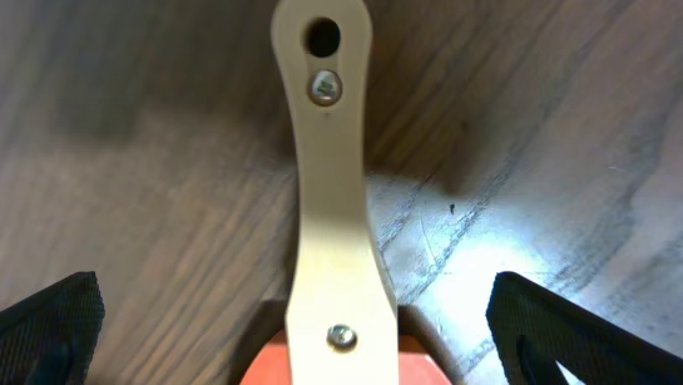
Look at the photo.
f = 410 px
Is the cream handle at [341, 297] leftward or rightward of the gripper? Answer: Right.
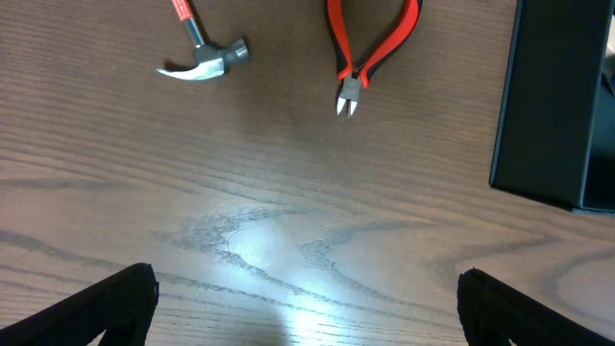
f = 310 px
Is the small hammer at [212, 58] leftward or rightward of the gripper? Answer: Left.
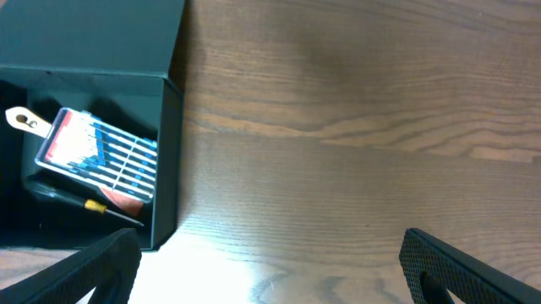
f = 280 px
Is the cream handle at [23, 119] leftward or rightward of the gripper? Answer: Left.
